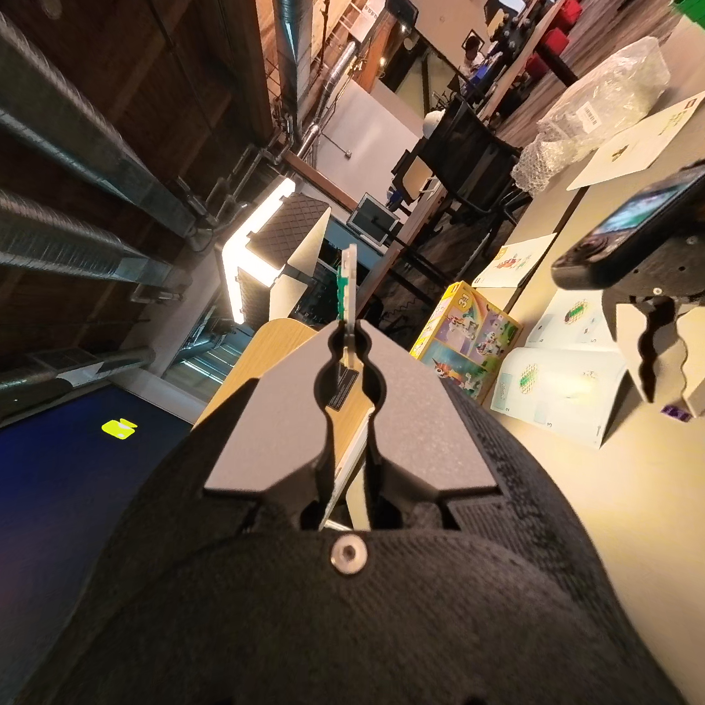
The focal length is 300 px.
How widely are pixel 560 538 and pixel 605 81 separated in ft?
2.690

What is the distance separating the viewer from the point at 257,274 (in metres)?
0.476

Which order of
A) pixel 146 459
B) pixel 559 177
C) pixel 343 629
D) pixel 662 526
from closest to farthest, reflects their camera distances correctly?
pixel 343 629 → pixel 662 526 → pixel 559 177 → pixel 146 459

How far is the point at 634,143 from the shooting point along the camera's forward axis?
532 millimetres

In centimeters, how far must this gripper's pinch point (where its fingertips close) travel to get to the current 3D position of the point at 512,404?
38.1

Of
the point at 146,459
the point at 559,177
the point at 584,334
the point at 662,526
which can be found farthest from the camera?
the point at 146,459

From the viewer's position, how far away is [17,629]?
0.780 metres

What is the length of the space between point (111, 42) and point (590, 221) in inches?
143.02

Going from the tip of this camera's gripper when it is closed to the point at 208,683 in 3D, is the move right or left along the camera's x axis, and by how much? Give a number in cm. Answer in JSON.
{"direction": "left", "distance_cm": 1.9}

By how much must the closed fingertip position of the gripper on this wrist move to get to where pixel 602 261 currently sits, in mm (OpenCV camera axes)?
(166, -45, 44)

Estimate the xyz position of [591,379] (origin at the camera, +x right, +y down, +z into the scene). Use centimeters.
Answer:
(27.6, 3.1, 34.2)

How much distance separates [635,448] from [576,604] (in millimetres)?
340

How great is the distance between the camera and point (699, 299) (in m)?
0.223

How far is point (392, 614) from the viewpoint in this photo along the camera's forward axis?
1.72 inches

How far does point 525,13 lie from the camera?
3383 millimetres

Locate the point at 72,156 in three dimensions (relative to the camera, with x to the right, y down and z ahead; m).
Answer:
(-1.839, -1.286, 1.945)

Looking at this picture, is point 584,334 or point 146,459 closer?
point 584,334

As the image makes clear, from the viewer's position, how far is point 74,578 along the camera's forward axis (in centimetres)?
94.5

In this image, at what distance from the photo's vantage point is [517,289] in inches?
23.52

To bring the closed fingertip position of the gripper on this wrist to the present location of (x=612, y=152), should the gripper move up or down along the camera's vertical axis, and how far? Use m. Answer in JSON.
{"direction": "up", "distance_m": 0.374}

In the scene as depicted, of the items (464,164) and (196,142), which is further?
(196,142)

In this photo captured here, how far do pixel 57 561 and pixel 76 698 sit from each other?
1.447 metres

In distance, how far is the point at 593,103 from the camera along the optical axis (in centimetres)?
56.2

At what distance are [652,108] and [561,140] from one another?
143mm

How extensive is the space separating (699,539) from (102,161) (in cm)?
323.1

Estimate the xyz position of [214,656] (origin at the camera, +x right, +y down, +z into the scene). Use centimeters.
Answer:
(-1.9, 4.1, 4.0)

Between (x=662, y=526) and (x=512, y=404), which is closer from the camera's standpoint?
(x=662, y=526)
